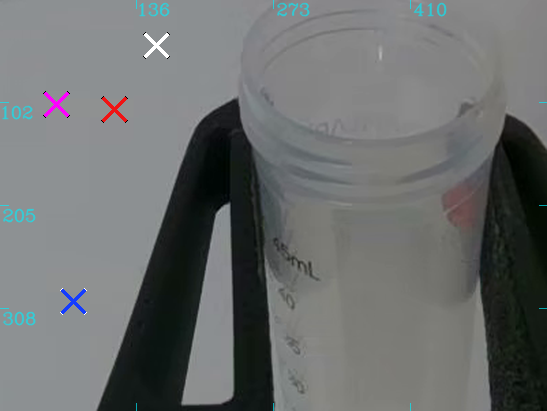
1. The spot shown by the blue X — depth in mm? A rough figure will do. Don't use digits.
Three hundred fifty-one millimetres
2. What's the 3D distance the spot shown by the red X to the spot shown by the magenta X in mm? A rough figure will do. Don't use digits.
Twenty-six millimetres
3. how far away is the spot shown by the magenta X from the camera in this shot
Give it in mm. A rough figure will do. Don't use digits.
Three hundred seventy-nine millimetres
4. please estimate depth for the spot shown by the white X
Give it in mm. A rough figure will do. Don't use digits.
Three hundred seventy-nine millimetres
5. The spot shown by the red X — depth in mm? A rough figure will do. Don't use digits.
Three hundred seventy-three millimetres
